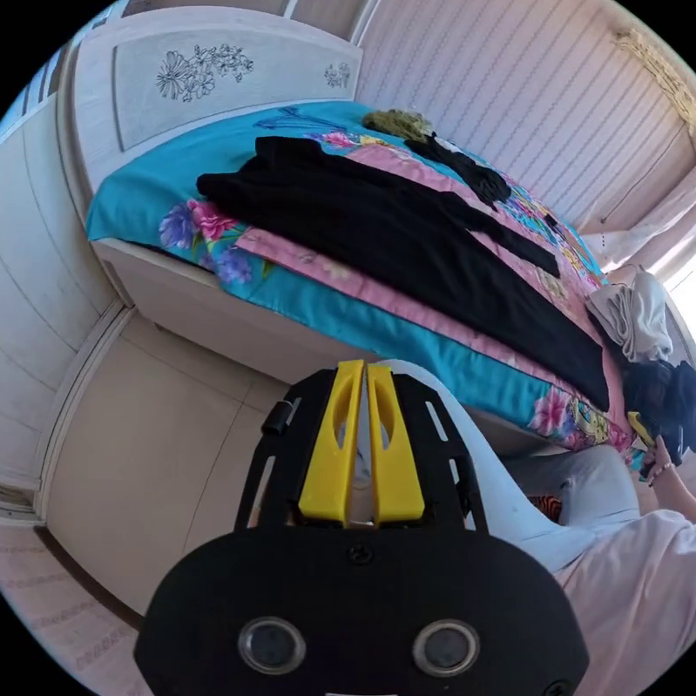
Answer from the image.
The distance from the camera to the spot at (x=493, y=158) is 51.2 inches.
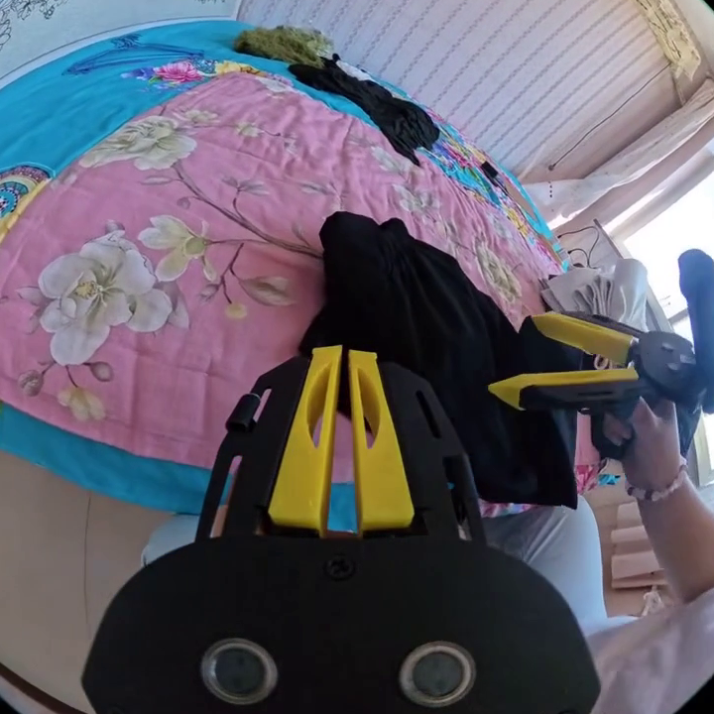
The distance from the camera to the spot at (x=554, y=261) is 40.5 inches.
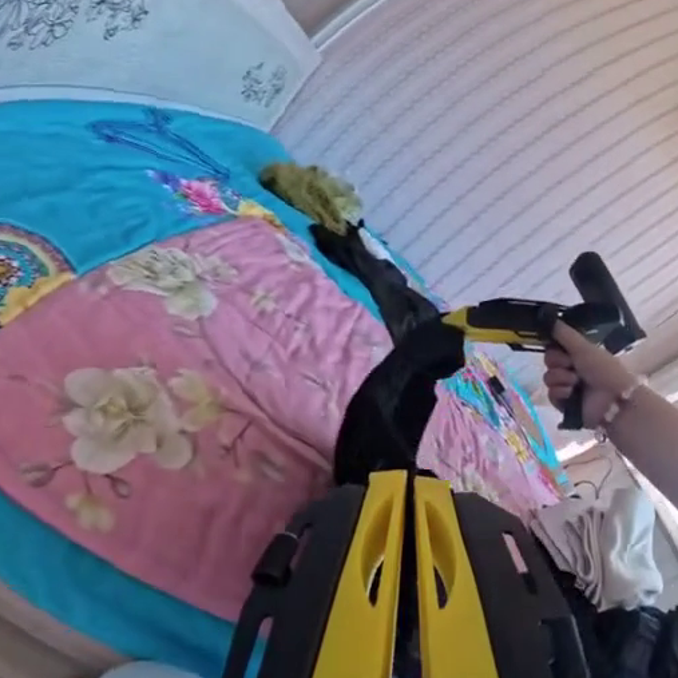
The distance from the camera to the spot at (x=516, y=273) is 74.6 inches.
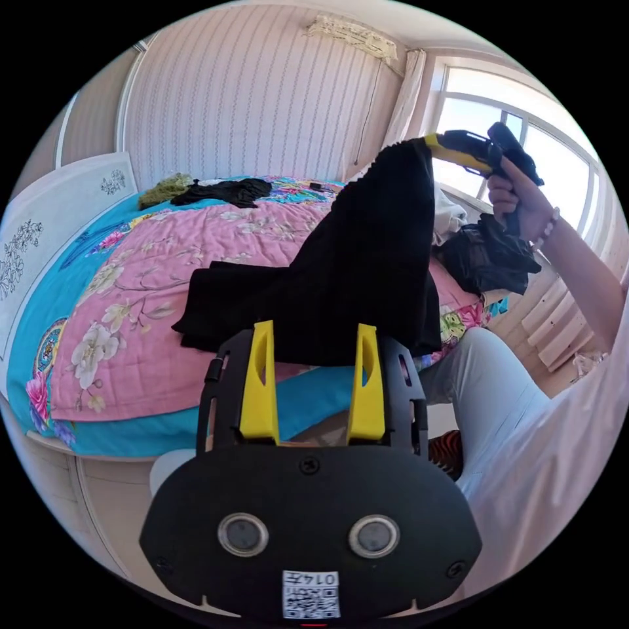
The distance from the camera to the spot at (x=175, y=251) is 13.4 inches.
